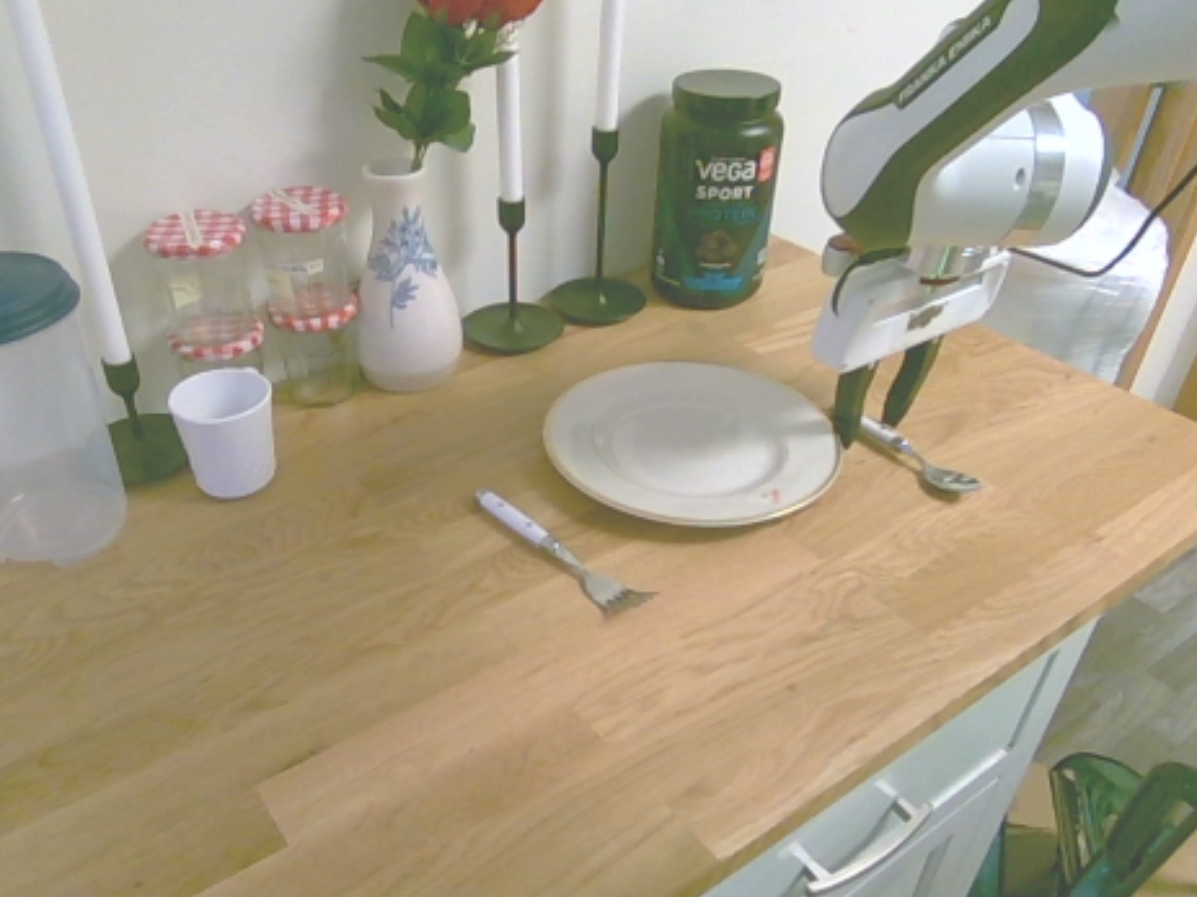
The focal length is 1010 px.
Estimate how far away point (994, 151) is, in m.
0.630
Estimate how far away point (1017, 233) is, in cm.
66.0
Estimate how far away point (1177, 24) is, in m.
0.461
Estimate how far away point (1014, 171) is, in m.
0.632
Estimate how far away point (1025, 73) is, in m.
0.513
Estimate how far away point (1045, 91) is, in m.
0.522
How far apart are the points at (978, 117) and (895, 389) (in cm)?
39.1
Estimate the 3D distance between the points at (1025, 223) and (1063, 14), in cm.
18.8
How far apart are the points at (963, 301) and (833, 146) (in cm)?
25.4
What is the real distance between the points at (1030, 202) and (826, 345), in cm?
18.5
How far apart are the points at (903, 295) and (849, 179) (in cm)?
17.5
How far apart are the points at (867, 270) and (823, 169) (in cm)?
12.0
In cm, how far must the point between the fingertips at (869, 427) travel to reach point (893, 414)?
3.0
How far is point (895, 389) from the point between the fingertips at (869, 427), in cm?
4.2
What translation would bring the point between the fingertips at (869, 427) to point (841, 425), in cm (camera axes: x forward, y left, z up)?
-2.8, 3.5, 0.0
